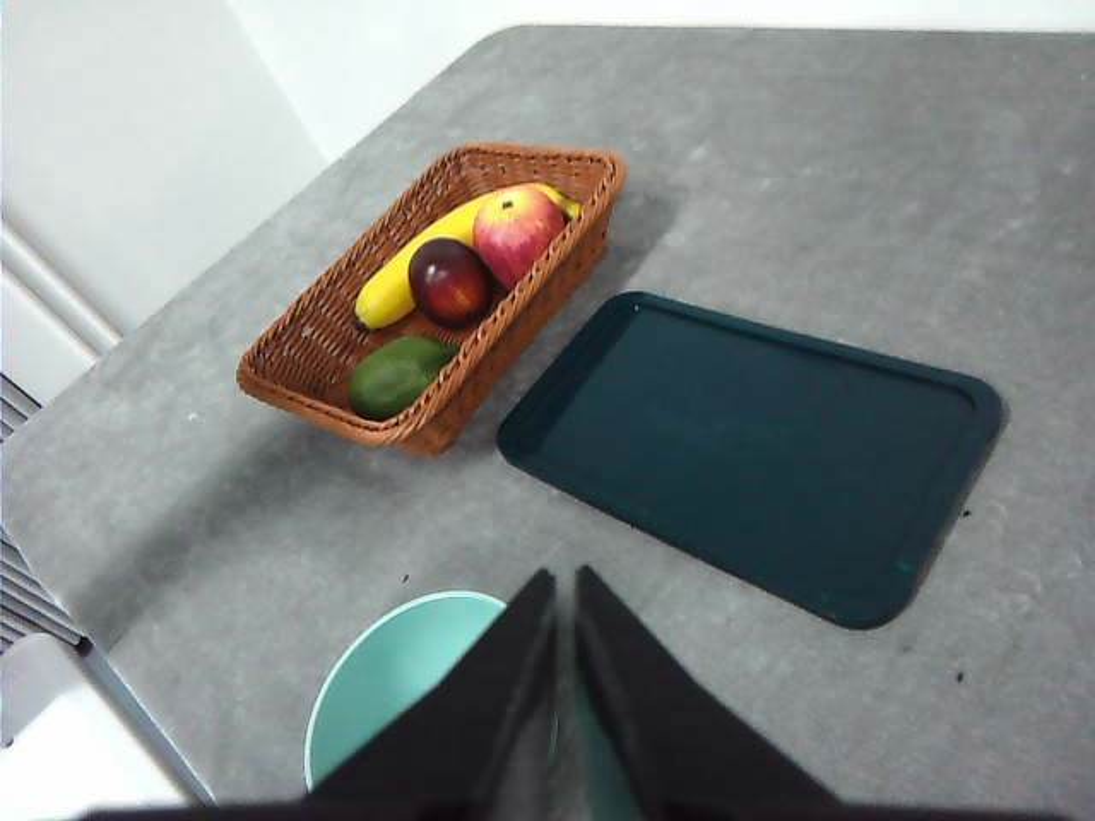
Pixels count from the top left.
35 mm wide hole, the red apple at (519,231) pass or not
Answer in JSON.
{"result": false}
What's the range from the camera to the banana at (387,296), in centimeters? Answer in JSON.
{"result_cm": 58.8}
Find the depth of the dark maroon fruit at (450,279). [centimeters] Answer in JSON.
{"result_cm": 55.5}
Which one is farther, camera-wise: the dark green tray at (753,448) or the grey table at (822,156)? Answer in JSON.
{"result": "grey table"}
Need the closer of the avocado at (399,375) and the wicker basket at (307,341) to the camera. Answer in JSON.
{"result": "avocado"}
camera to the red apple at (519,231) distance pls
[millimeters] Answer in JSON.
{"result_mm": 548}
